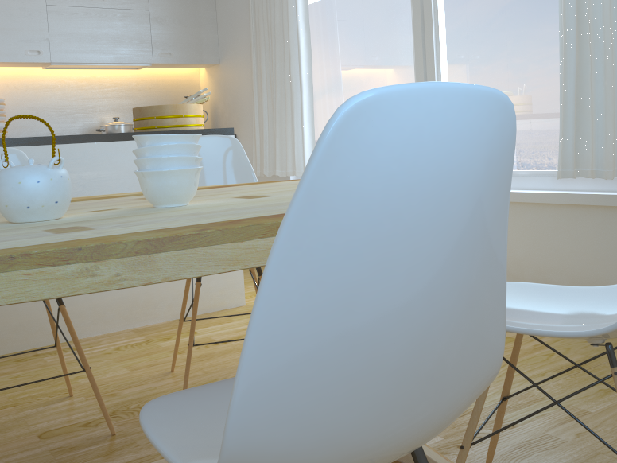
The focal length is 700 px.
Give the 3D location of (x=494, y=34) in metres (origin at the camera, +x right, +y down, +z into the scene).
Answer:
(0.95, -1.01, 3.61)

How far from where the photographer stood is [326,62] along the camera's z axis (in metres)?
4.77

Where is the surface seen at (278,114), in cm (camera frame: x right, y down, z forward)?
(-21, -83, 494)

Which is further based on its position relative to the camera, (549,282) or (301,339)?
(549,282)

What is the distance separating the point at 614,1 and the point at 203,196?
79.9 inches

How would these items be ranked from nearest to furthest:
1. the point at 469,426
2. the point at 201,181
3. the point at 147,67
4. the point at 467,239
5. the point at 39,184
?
1. the point at 467,239
2. the point at 39,184
3. the point at 469,426
4. the point at 201,181
5. the point at 147,67

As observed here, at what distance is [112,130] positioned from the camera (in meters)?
5.44

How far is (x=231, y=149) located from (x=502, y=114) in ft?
6.74

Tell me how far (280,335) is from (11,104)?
5.16 metres

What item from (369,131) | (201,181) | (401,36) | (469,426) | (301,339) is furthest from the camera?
(401,36)

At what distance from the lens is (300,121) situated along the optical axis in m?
4.83

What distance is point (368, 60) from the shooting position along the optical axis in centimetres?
441

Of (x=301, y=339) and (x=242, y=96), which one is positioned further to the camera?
(x=242, y=96)

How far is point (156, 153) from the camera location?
1468mm

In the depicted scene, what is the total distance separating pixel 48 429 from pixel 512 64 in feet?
8.85

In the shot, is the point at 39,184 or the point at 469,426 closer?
the point at 39,184

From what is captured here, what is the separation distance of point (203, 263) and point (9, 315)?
2379 mm

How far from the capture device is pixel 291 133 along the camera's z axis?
4.87m

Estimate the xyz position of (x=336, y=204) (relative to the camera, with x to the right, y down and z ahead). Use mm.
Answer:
(27, -27, 685)

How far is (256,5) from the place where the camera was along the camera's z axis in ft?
16.8

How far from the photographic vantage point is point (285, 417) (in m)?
0.75

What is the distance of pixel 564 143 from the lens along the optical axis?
10.3ft

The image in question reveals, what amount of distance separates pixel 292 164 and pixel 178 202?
341 cm
